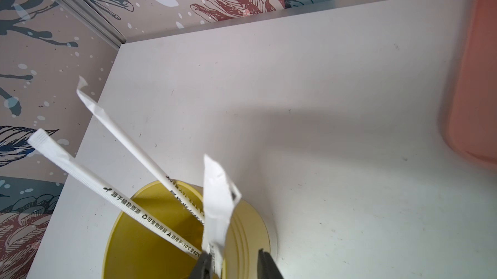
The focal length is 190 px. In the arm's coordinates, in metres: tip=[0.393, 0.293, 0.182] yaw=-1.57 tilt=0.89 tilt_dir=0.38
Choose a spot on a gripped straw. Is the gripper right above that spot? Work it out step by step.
Gripped straw: at (60, 160)
Where the gripper would land: (287, 240)
Gap right in the picture ≈ -0.117 m
Gap up in the picture ≈ 0.055 m
Picture right, in the arm's axes = (cos(yaw), sin(yaw)) = (cos(-1.57), sin(-1.57)) = (0.001, -1.000)
Picture up, in the arm's axes = (-sin(yaw), cos(yaw)) = (1.000, 0.001)
Move = gap right × picture right + gap up × picture up = -0.117 × (0.001, -1.000) + 0.055 × (1.000, 0.001) = (0.055, 0.117) m
Target = tip + move = (0.393, 0.293) + (0.055, 0.117) = (0.448, 0.410) m
Distance to move = √(0.055² + 0.117²) = 0.129 m
Lined up (within 0.02 m)? 0.129 ≥ 0.02, so no
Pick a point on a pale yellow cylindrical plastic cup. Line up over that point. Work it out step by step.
Pale yellow cylindrical plastic cup: at (147, 269)
Where the gripper would land: (287, 240)
Gap right in the picture ≈ -0.113 m
Gap up in the picture ≈ -0.022 m
Picture right, in the arm's axes = (cos(yaw), sin(yaw)) = (cos(-1.57), sin(-1.57)) = (0.001, -1.000)
Picture up, in the arm's axes = (-sin(yaw), cos(yaw)) = (1.000, 0.001)
Move = gap right × picture right + gap up × picture up = -0.113 × (0.001, -1.000) + (-0.022) × (1.000, 0.001) = (-0.022, 0.113) m
Target = tip + move = (0.393, 0.293) + (-0.022, 0.113) = (0.371, 0.406) m
Distance to move = √((-0.022)² + 0.113²) = 0.115 m
Already lined up (within 0.02 m)? 0.115 ≥ 0.02, so no
